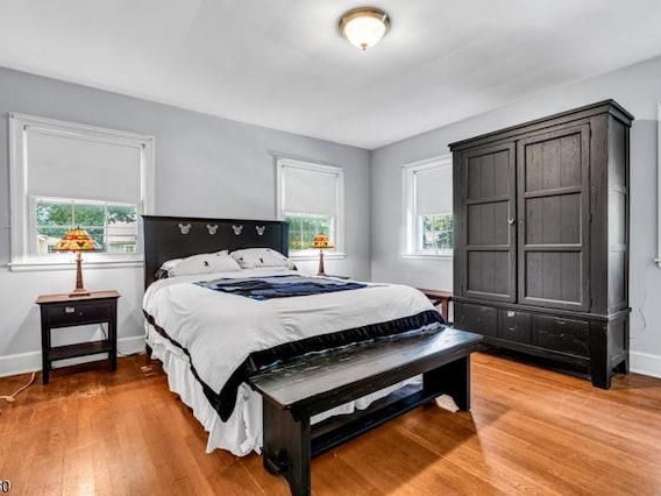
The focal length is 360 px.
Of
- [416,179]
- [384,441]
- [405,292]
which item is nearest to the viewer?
[384,441]

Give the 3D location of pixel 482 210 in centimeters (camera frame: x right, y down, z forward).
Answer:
(146, -36, 355)

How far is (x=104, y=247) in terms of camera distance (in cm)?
346

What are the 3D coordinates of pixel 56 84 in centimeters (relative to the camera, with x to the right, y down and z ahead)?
(-247, -147, 321)

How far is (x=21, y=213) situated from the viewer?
3.05 meters

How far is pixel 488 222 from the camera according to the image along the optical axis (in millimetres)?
3507

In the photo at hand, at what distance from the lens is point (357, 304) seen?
7.41 ft

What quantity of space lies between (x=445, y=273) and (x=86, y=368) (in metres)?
3.95

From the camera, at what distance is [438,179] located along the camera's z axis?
15.5 feet

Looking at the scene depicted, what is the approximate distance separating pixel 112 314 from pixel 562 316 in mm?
3731

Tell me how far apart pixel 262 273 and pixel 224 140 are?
5.59ft

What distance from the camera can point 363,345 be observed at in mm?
2218

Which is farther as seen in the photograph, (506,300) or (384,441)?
(506,300)

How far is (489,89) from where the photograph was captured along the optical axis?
3.52 meters

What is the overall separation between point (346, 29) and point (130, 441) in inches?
111

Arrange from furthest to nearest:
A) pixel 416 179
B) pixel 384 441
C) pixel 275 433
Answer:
pixel 416 179
pixel 384 441
pixel 275 433

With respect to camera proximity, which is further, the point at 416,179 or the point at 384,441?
the point at 416,179

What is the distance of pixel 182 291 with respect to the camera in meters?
2.65

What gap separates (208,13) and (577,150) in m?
2.88

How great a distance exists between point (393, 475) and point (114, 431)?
1617 millimetres

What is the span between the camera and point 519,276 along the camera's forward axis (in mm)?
3260

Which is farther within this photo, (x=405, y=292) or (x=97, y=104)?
(x=97, y=104)

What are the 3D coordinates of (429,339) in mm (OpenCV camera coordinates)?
(638, 588, 2366)
